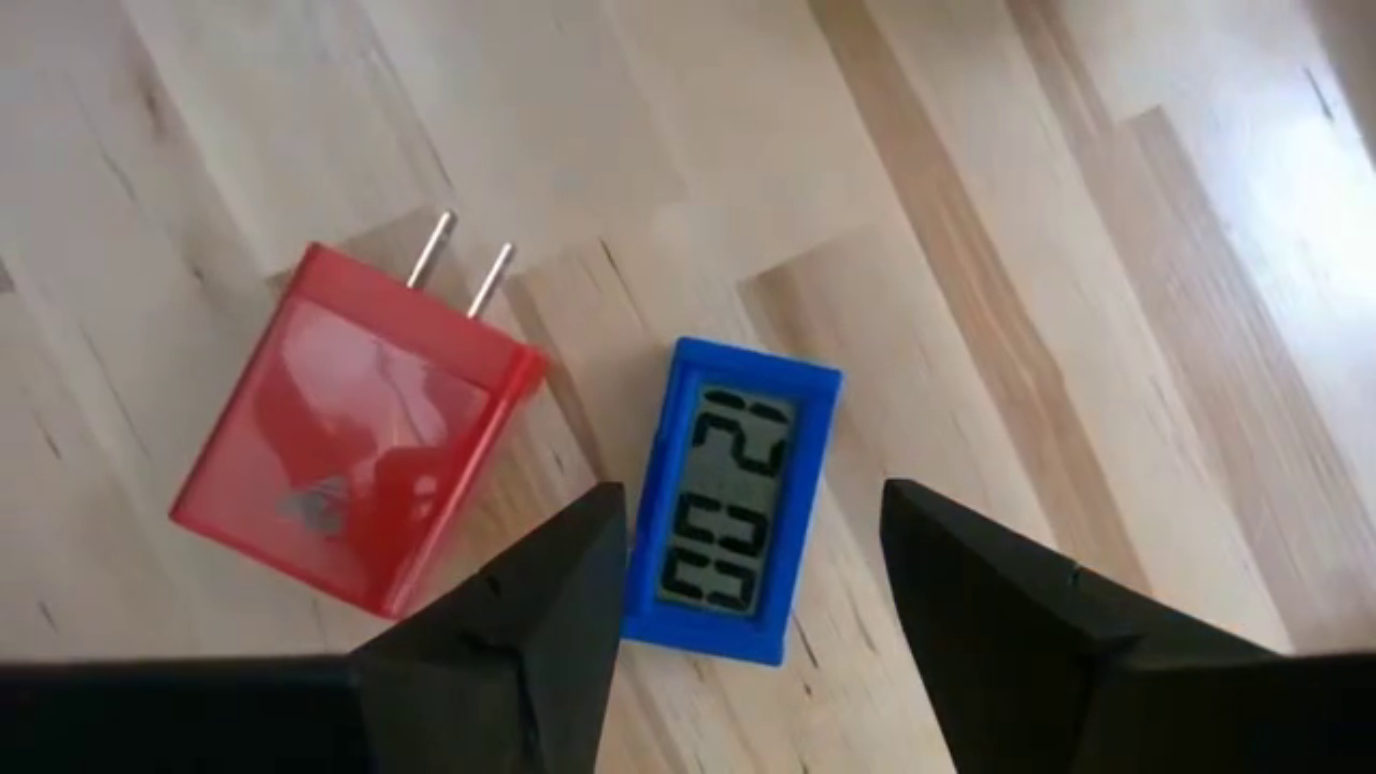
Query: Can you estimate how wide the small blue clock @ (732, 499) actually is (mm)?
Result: 32 millimetres.
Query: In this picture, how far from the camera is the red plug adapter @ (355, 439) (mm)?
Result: 115 millimetres.
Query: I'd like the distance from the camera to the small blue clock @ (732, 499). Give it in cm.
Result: 13.4 centimetres.
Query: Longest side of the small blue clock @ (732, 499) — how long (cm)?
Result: 5.8 centimetres.
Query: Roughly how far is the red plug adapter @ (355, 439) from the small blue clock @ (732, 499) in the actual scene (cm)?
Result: 6.7 centimetres.
